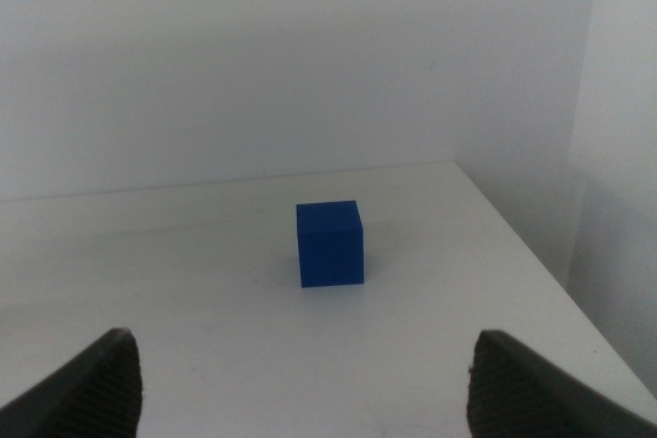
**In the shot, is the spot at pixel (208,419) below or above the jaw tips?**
below

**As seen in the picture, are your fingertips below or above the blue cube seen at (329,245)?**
below

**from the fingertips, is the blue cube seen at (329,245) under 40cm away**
yes

